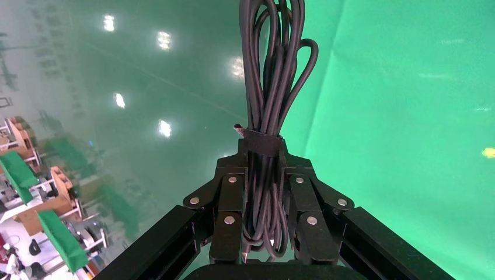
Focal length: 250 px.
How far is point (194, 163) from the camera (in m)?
0.688
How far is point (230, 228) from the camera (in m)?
0.091
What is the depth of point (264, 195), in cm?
15.3
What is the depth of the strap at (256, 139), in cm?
15.0
